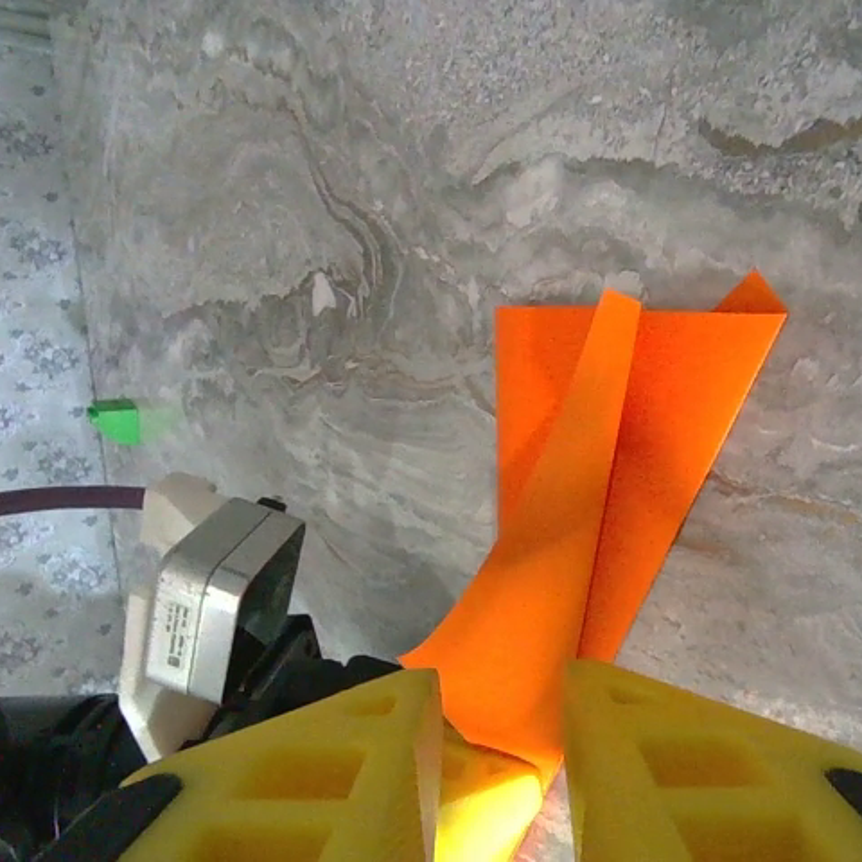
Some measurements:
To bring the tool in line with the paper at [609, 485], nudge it right.
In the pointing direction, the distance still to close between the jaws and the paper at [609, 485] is 8.2 cm.
